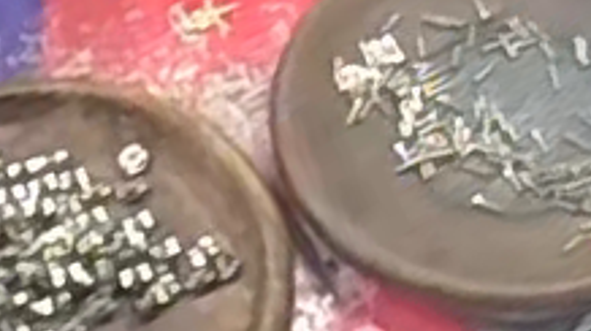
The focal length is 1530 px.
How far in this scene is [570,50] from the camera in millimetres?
391

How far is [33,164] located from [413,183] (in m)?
0.093

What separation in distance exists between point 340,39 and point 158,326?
0.291 ft

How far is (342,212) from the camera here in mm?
363

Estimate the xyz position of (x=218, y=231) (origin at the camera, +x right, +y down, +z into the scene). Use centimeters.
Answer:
(-1.8, 1.6, 36.4)

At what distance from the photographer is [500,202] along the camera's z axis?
370 mm

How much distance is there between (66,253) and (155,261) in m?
0.022

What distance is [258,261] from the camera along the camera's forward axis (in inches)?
13.94

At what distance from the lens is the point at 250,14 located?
0.411 metres

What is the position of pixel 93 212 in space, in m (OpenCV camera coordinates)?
(-0.048, 0.011, 0.371)

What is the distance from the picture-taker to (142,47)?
409 millimetres

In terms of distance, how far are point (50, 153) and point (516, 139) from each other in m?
0.115

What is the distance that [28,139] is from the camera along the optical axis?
38.1 cm

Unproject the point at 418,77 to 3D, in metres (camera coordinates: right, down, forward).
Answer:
(0.032, -0.023, 0.390)

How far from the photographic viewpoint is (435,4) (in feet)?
1.311

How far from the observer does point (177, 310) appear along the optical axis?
1.171ft

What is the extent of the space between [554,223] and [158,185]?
0.096 metres
